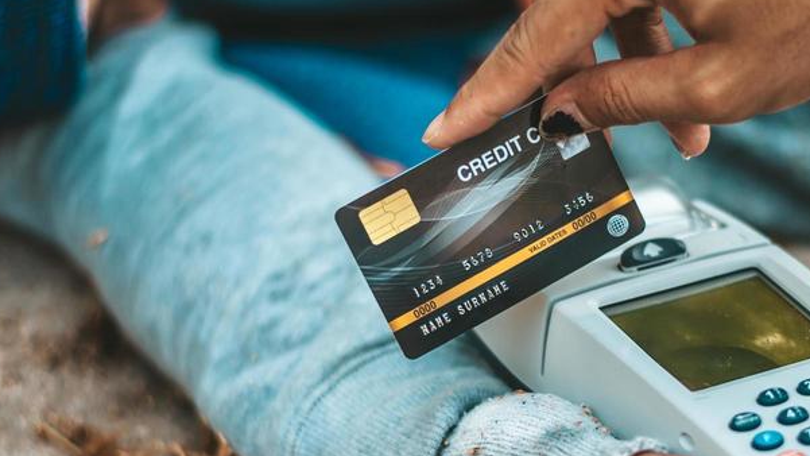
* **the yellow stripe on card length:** 8 centimetres.
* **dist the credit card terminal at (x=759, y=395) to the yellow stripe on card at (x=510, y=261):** 9 centimetres.
